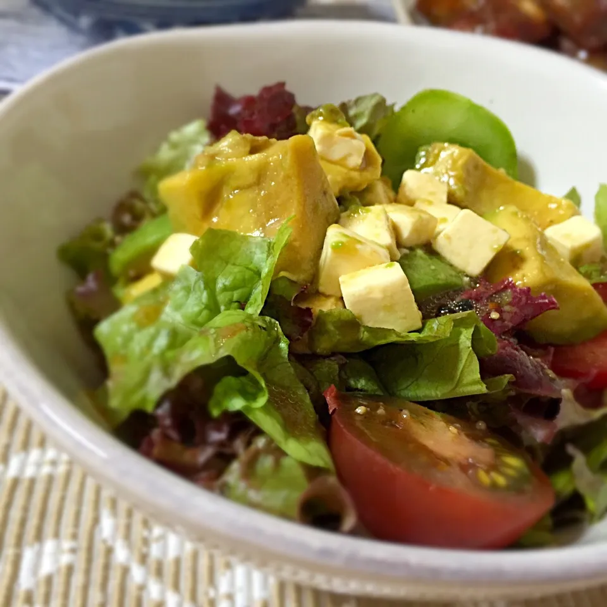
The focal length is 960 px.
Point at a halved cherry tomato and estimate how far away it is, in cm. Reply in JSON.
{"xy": [431, 475], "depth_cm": 13.2}
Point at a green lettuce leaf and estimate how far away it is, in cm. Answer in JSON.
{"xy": [211, 341], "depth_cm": 14.2}
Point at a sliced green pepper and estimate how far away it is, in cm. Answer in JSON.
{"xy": [446, 128], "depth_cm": 18.0}
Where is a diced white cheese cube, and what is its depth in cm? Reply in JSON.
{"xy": [382, 298], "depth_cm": 14.5}
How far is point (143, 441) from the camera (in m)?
0.156
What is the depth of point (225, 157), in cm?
15.9
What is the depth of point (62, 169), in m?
0.175
